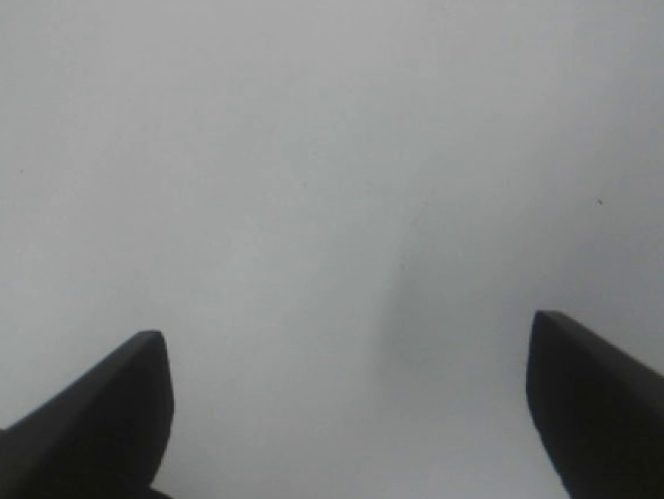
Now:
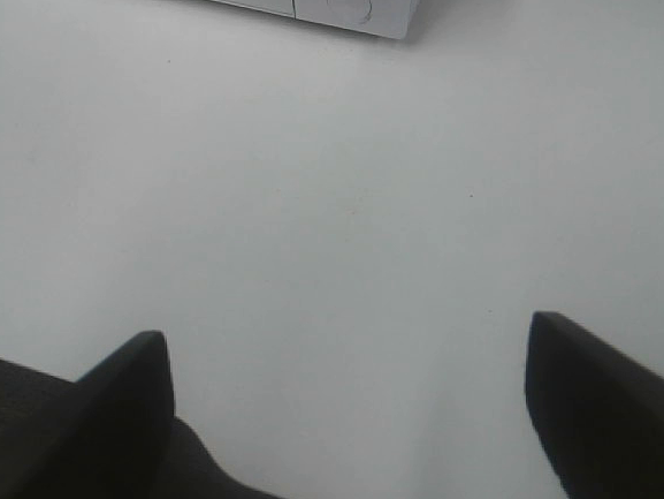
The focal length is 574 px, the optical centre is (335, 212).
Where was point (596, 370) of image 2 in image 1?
on the gripper
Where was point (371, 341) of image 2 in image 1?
[418, 415]
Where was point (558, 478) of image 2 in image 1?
on the gripper
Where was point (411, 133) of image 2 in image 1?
[495, 87]
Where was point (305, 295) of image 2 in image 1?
[329, 344]
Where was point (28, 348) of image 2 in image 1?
out of view
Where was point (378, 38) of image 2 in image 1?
out of view
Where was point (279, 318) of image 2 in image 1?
[293, 376]
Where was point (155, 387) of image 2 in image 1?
on the gripper
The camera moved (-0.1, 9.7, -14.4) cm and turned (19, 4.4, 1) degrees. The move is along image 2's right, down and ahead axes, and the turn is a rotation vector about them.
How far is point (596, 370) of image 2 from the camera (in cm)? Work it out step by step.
Same point in image 1: it moves with the camera, so can't triangulate
Depth ≈ 9.7 cm
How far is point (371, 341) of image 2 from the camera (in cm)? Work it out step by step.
Same point in image 1: (418, 415)
Lens distortion: small
Corrected for the turn = (418, 415) rotated by (-19, -4.4, -1) degrees = (391, 663)
Parallax in y = 663 − 341 = 322 px
Pixels from centre = 663 − 212 = 451 px
Depth = (focal length × move down − pixels from centre × move ahead) ÷ parallax = (574 × 9.7 − 451 × (-14.4)) ÷ 322 = (5567.8 − (-6494.4)) ÷ 322 = 12062.2 ÷ 322 = 37.5 cm
